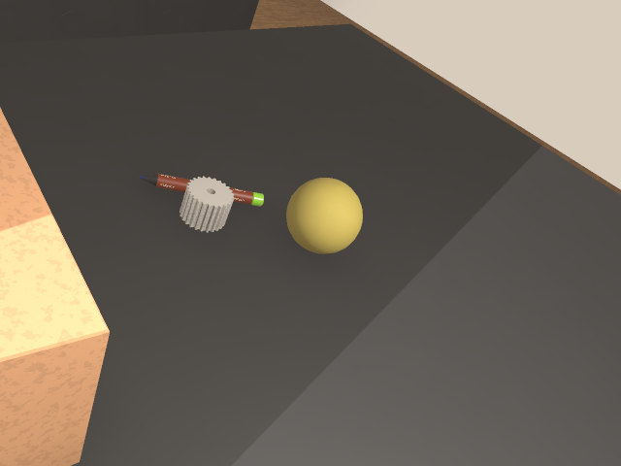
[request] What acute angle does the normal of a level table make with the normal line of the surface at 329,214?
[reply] 51°.
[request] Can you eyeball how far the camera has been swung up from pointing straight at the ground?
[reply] 55°.
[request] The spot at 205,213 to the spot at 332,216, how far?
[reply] 9 cm.
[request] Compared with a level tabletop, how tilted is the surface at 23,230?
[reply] 0°.
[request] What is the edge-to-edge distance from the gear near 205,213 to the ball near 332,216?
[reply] 4 cm.
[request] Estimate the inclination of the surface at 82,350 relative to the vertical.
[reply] 0°.
